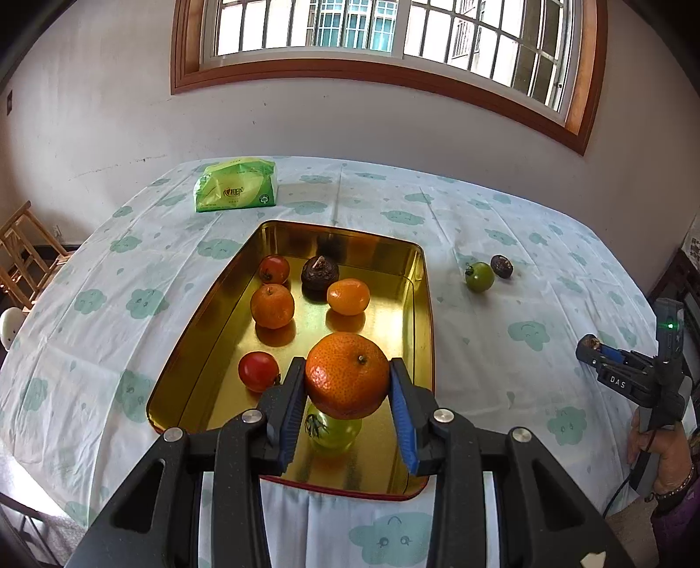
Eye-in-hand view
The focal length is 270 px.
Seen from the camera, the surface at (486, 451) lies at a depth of 6.1 cm.
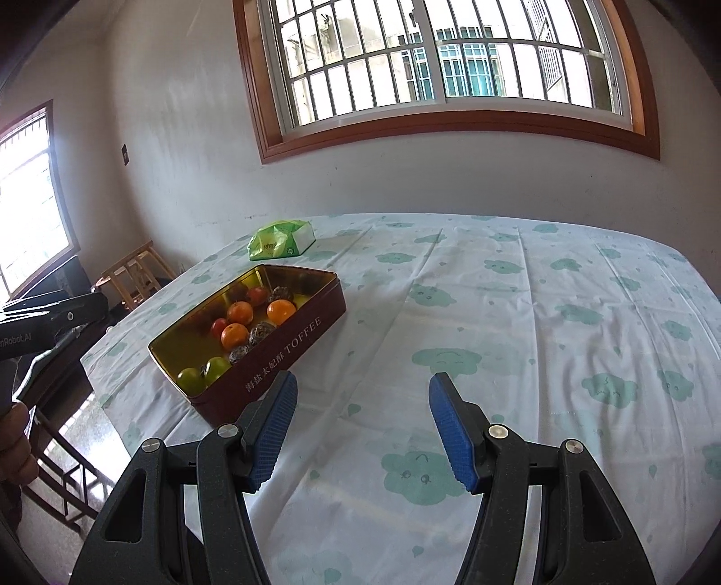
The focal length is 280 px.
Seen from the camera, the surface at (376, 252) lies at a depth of 52.1 cm.
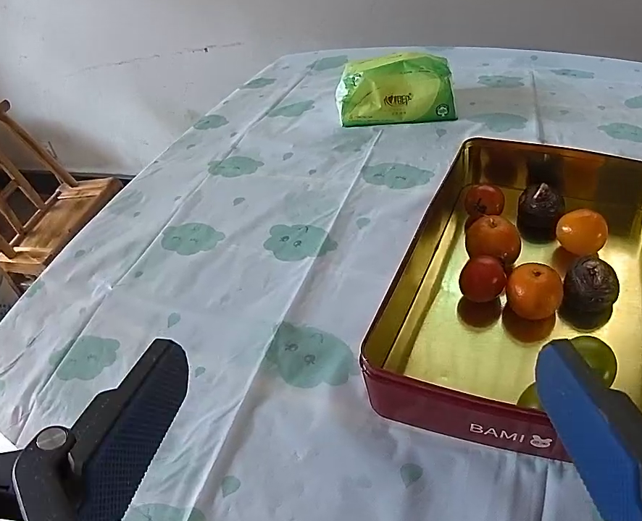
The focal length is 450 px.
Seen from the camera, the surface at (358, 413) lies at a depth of 24.9 cm.
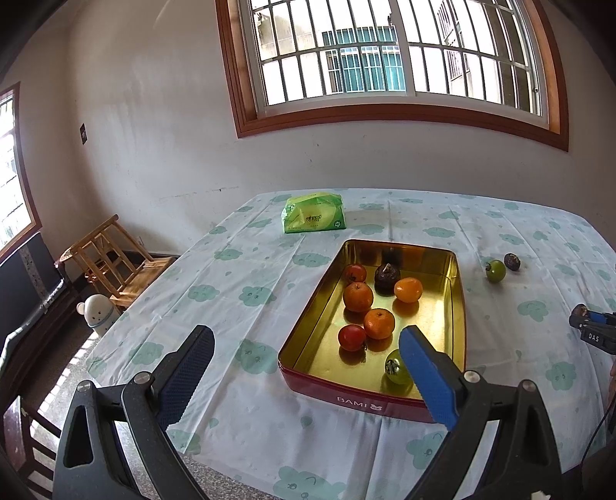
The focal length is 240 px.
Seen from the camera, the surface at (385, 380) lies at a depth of 21.8 cm.
